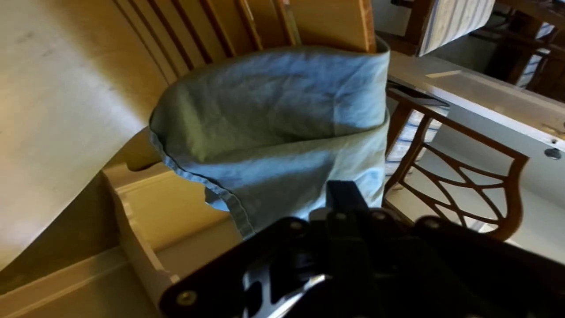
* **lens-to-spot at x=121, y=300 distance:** 108 centimetres
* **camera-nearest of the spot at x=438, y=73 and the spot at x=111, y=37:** the spot at x=111, y=37
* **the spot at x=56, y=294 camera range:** 105 centimetres
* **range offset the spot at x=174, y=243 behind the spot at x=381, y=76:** 101 centimetres
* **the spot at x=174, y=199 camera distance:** 112 centimetres
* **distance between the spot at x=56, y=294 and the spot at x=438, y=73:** 199 centimetres
